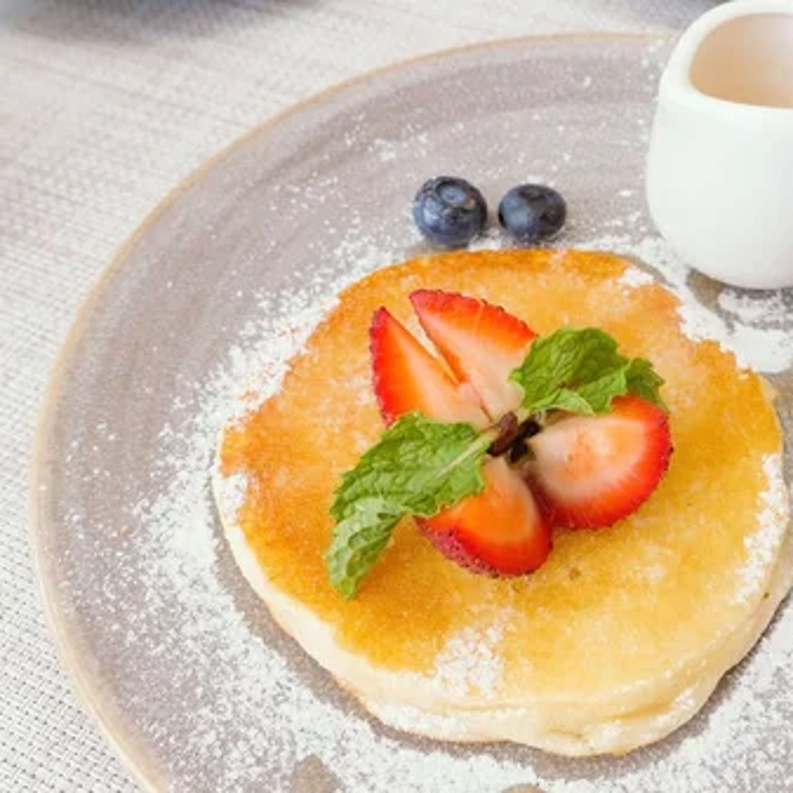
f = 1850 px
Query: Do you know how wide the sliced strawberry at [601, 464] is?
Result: about 1 inch
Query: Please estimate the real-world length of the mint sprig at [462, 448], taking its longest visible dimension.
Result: about 2 inches
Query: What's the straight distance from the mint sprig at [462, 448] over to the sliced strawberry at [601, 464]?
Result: about 1 inch
